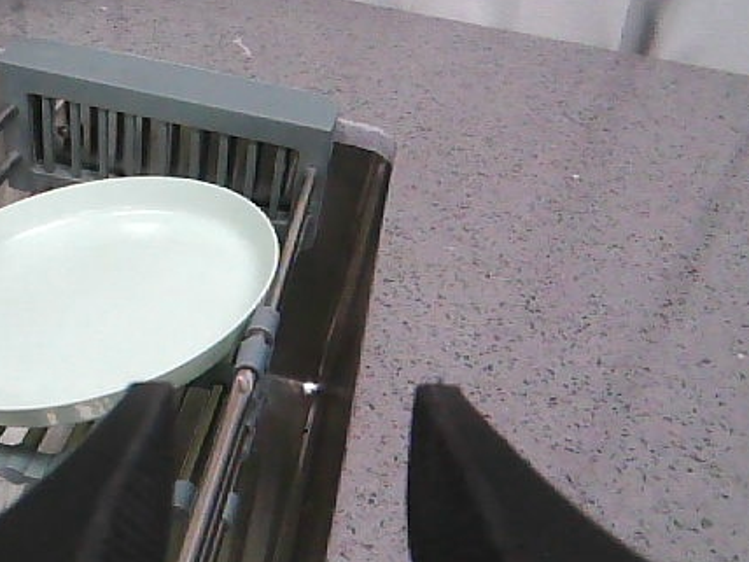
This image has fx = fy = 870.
<question>How far across, left or right, is the plate from the jaws? (in meters)</question>
<answer>left: 0.101</answer>
<question>How far forward, along the gripper's axis, is the plate from the tips of the jaws? (in meters) Digits only.</question>
<answer>0.290</answer>
